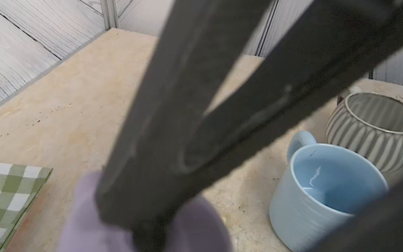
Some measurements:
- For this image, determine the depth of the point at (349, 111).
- 444 mm or so.
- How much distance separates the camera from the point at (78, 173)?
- 402 mm, roughly.
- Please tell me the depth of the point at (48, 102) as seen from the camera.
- 512 mm from the camera.
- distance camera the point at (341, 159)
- I'd say 372 mm.
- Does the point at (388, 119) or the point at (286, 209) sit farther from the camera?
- The point at (388, 119), it's more distant.
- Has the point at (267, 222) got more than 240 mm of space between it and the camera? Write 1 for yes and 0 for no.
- 1
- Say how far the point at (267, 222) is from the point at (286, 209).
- 45 mm or so.
